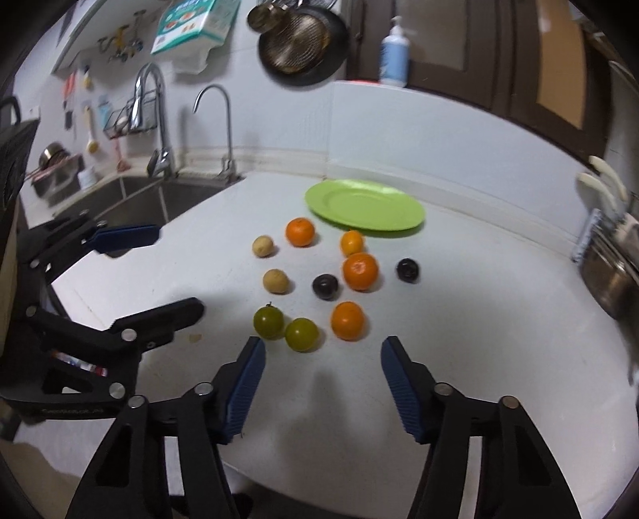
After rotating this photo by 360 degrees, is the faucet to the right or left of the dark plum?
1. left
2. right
1. left
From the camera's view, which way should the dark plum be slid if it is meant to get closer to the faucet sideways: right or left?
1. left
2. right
1. left
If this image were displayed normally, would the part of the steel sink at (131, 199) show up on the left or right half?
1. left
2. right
1. left
